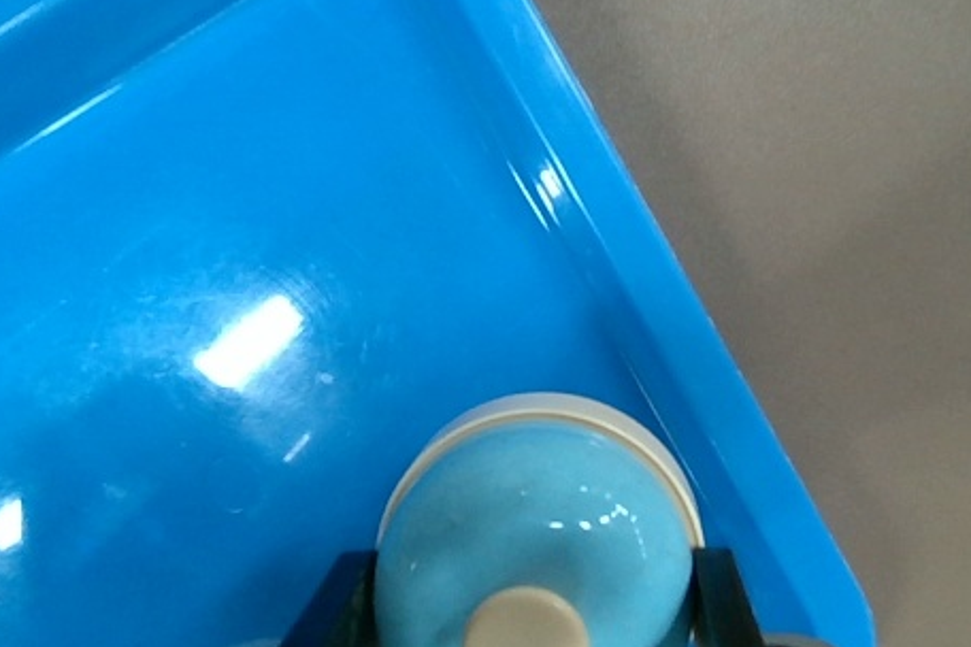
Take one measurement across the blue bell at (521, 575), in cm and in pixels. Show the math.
Physical span ≈ 5.2 cm
Opposite edges: (380, 559), (686, 594)
Span in the image = sqrt((686 - 380)^2 + (594 - 559)^2) = 308 px
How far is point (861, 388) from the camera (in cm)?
22.8
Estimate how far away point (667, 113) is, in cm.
21.8
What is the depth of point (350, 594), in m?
0.138
